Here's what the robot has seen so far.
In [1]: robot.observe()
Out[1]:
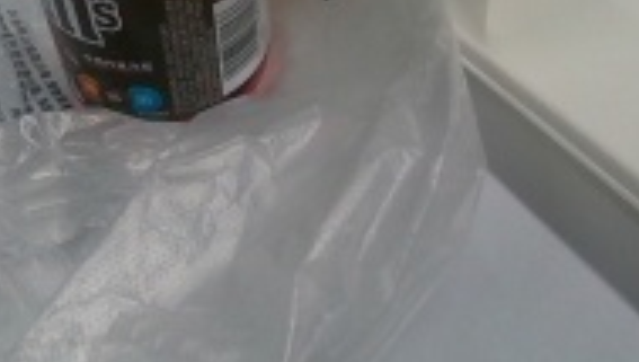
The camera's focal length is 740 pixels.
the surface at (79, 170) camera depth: 17.3 cm.
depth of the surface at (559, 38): 23.7 cm.
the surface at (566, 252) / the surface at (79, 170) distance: 12.3 cm.
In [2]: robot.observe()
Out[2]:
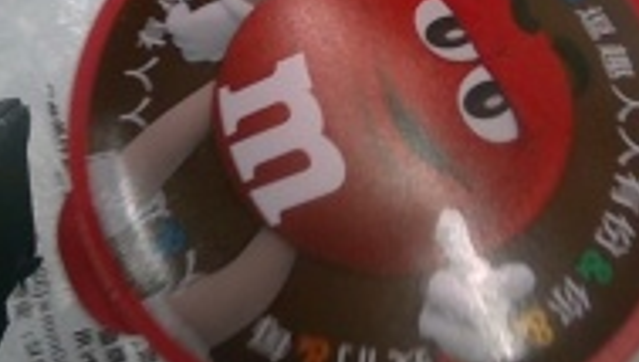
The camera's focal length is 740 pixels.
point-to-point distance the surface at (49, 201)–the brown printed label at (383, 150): 8.7 cm.
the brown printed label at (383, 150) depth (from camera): 7.1 cm.
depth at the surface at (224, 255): 6.9 cm.
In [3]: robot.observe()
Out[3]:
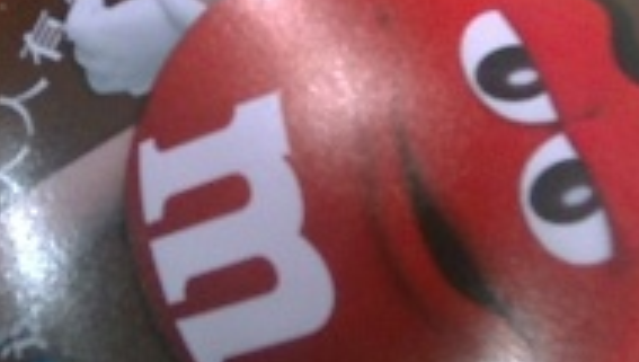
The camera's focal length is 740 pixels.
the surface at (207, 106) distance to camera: 4.5 cm.
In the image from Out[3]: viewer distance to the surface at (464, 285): 4.6 cm.
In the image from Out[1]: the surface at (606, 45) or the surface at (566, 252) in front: The surface at (566, 252).
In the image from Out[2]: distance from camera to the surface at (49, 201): 13.6 cm.
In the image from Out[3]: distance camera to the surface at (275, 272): 4.4 cm.
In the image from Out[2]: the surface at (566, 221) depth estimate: 7.1 cm.
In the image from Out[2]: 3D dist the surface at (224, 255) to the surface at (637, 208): 3.9 cm.
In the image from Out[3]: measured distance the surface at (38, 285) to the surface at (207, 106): 1.5 cm.
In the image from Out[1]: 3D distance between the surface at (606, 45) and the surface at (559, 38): 1.4 cm.
